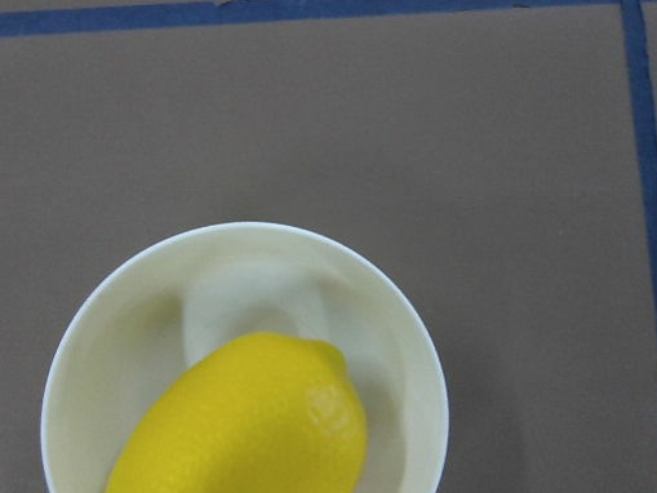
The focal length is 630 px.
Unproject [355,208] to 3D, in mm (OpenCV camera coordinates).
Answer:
(10, -15, 242)

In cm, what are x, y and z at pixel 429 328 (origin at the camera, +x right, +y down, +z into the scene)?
(3.8, 3.1, 23.7)

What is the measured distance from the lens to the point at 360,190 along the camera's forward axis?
9.53 inches

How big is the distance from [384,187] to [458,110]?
4.3 centimetres

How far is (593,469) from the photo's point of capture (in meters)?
0.231

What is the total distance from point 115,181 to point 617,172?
0.643ft

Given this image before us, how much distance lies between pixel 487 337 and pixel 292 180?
0.312 feet

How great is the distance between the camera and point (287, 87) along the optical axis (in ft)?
0.807

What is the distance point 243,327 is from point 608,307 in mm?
137

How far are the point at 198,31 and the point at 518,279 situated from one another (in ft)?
0.519

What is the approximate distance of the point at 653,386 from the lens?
232 mm

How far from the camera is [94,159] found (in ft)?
0.822

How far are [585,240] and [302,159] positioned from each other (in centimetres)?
11.4

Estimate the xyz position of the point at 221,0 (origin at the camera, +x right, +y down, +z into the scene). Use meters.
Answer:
(-0.043, -0.098, 0.253)

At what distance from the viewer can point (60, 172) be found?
0.251 metres

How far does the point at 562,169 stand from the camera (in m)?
0.241

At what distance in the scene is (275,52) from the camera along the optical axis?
24.8 centimetres

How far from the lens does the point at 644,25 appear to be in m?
0.246
